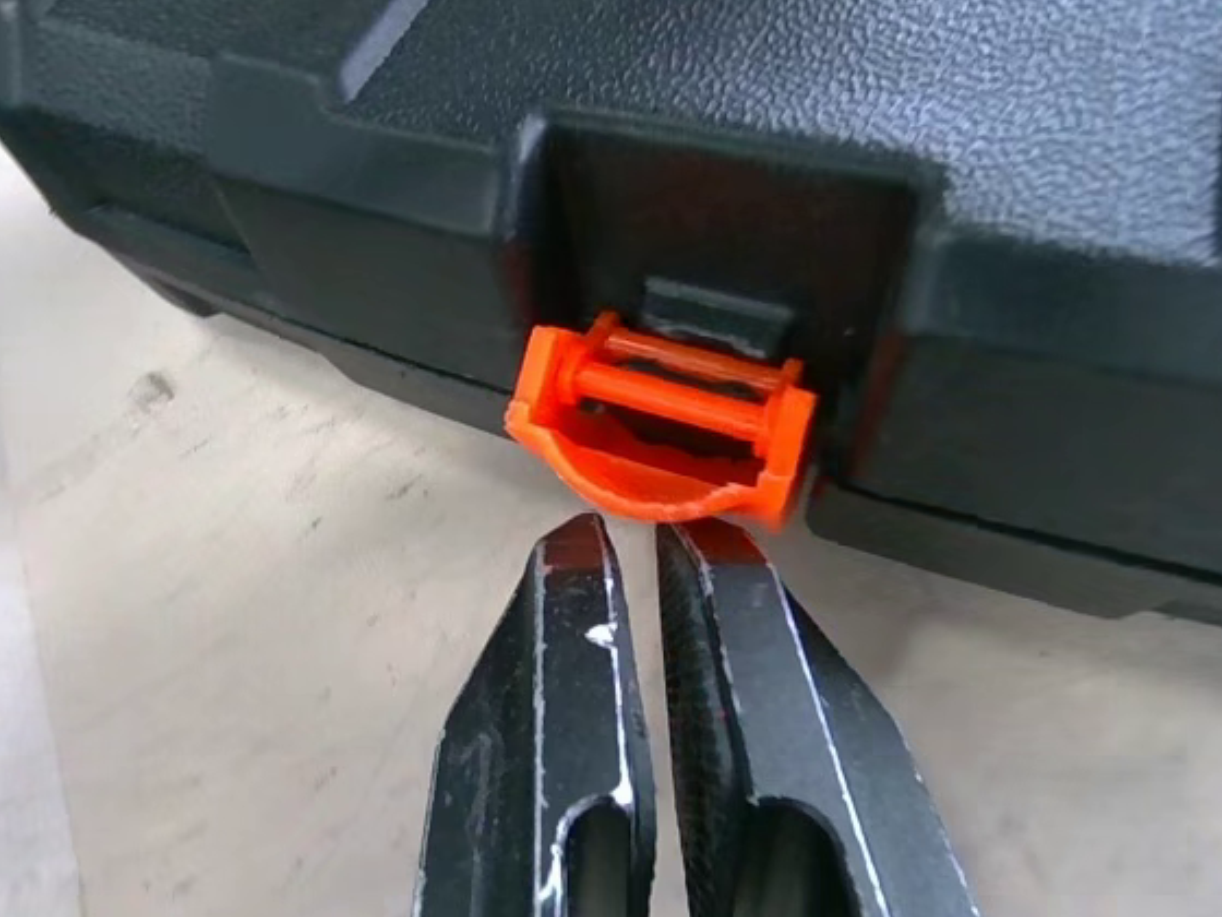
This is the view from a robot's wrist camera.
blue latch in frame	0
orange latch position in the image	(x=666, y=415)
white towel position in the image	White towel not found
